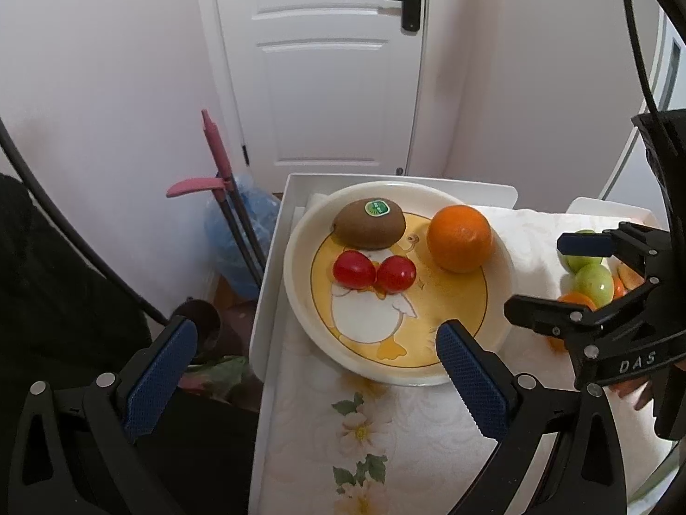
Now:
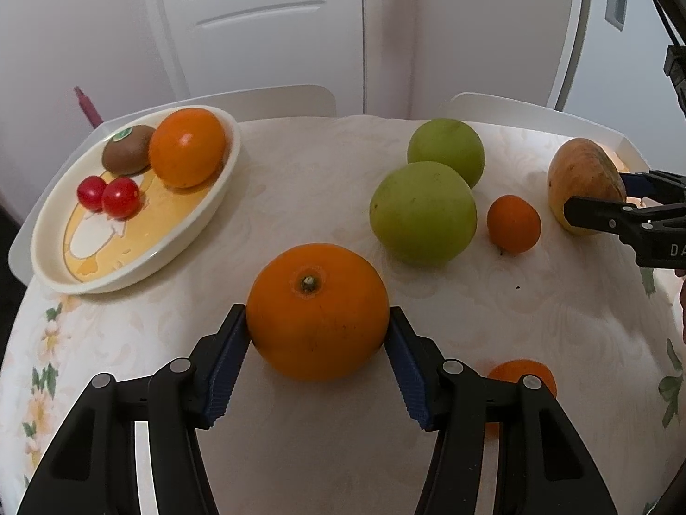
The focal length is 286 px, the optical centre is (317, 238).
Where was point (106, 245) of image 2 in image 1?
[400, 327]
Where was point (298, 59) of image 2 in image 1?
[356, 95]
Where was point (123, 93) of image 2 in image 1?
[180, 111]
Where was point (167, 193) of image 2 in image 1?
[438, 274]
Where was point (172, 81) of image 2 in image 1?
[221, 102]
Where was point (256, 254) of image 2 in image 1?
hidden
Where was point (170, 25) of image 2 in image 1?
[226, 43]
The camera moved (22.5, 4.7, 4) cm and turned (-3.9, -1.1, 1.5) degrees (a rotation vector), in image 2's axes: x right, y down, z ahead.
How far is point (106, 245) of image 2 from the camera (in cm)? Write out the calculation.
Match in image 1: (400, 327)
Lens distortion: too large to triangulate
Depth ≈ 16.8 cm
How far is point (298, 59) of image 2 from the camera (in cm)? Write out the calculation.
Match in image 1: (356, 95)
Lens distortion: too large to triangulate
Depth ≈ 92.1 cm
